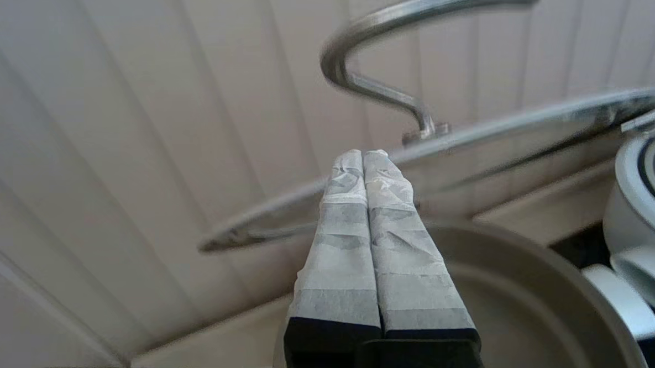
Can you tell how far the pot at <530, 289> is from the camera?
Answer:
40.7cm.
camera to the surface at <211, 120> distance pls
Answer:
38.5cm.
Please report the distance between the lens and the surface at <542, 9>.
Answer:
43.2cm.
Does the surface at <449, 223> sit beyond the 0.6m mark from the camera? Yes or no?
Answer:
No.
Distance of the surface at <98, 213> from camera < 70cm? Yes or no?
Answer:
Yes.
